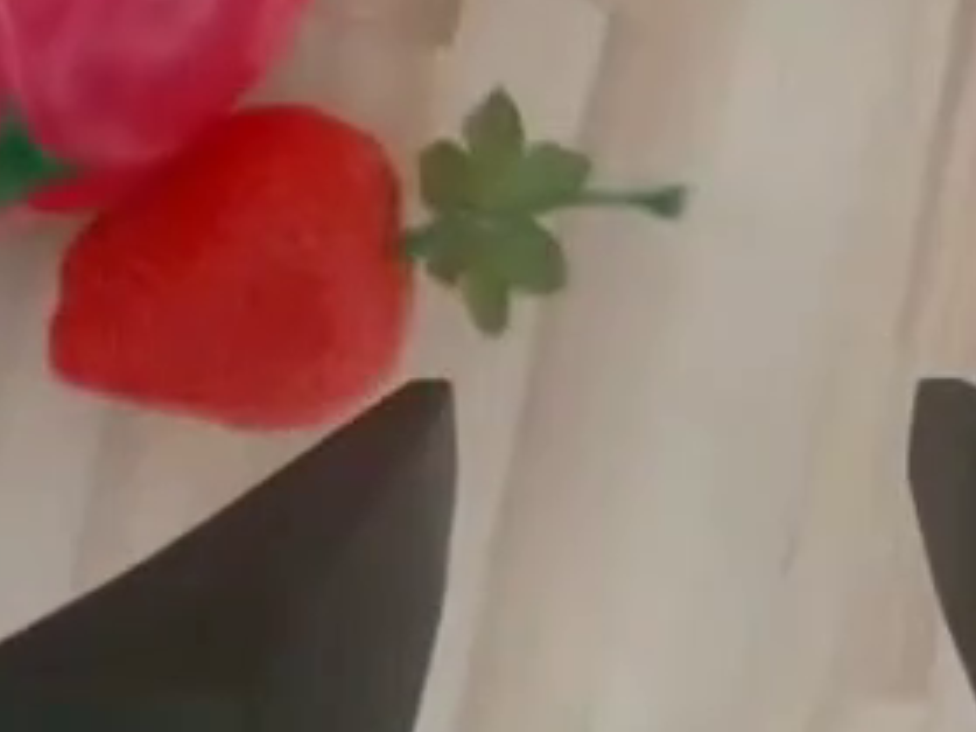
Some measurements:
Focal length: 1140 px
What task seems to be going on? A gripper appears to be positioned to pick up one of the items on the surface.
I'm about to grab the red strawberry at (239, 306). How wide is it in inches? 1.5
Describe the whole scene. A red strawberry, probably artificial, lies on a pale wood-grain surface with its green leafy top and stem pointing right. Part of a pink object with some green beside it shows at the upper left. Two dark gripper fingers reach in from the bottom left and the right edge.
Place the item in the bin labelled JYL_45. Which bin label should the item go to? JYL_45
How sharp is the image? Soft and somewhat blurry
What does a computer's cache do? It keeps frequently used data close at hand so it can be accessed faster.
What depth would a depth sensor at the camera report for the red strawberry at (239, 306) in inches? 4.8
